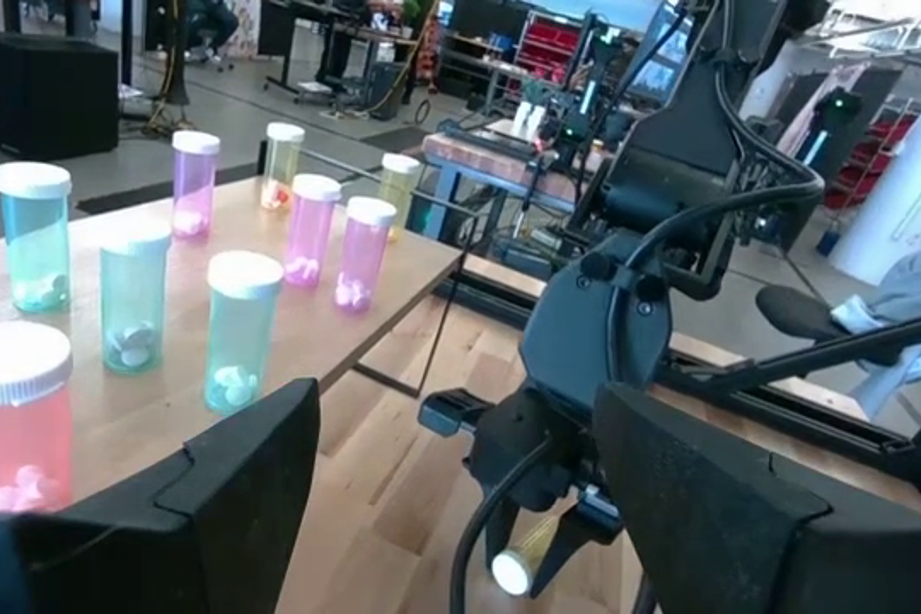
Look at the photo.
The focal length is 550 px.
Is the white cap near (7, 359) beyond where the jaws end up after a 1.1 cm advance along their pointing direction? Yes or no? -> yes
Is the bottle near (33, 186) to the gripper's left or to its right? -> left
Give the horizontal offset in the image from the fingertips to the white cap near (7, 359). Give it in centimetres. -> left: 10.9 cm
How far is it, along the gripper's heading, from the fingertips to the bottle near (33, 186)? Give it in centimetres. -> about 13.0 cm
